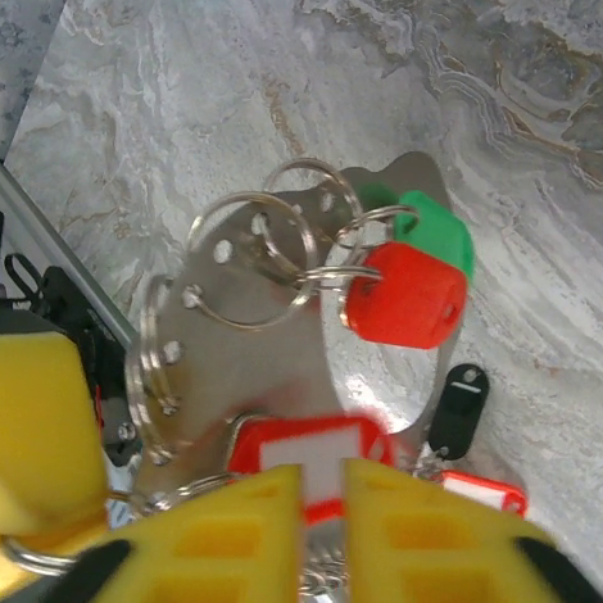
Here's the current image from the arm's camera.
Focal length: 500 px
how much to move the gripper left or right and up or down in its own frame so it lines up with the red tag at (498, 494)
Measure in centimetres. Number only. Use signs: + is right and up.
[8.4, -11.2]

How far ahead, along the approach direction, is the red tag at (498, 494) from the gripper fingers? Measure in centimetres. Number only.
10.2

